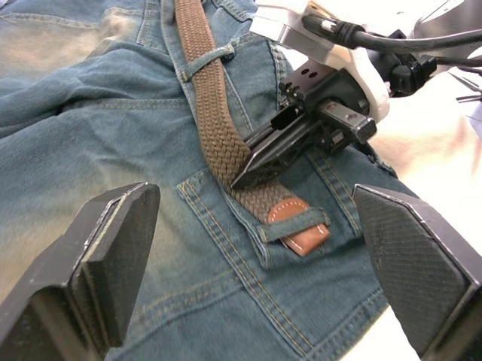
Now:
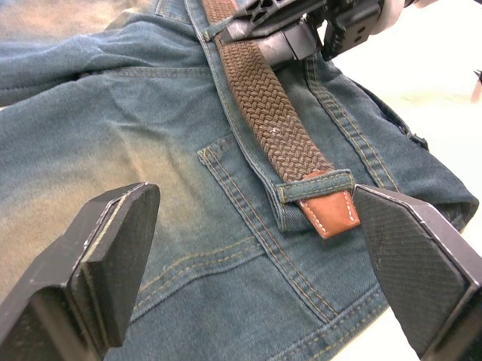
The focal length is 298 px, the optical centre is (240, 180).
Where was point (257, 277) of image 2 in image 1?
[236, 311]
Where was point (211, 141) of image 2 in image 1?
[190, 174]
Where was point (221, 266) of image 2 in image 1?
[200, 303]
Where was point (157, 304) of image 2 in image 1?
[136, 346]
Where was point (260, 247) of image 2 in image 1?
[238, 280]
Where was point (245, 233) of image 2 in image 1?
[223, 267]
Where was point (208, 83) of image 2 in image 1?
[187, 115]
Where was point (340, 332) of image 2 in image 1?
out of view
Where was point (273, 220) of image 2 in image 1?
[251, 253]
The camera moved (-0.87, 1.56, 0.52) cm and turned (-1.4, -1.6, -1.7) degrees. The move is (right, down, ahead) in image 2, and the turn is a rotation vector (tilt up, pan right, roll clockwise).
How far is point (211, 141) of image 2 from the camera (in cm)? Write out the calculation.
Match in image 1: (190, 174)
Lens distortion: small
Without the rotation = (190, 174) rotated by (1.4, 1.6, 1.7) degrees = (199, 165)
Parallax in y = 165 - 141 = 24 px
Pixels from centre = 165 - 180 = -15 px
Depth = (focal length * move down - pixels from centre * move ahead) / parallax = (298 * 1.56 - (-15) * 0.52) / 24 = (464.88 - (-7.8)) / 24 = 472.68 / 24 = 19.7 cm
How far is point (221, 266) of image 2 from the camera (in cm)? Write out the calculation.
Match in image 1: (200, 303)
Lens distortion: small
Without the rotation = (200, 303) rotated by (1.4, 1.6, 1.7) degrees = (205, 293)
Parallax in y = 293 - 266 = 27 px
Pixels from centre = 293 - 180 = 113 px
Depth = (focal length * move down - pixels from centre * move ahead) / parallax = (298 * 1.56 - 113 * 0.52) / 27 = (464.88 - 58.76) / 27 = 406.12 / 27 = 15.0 cm
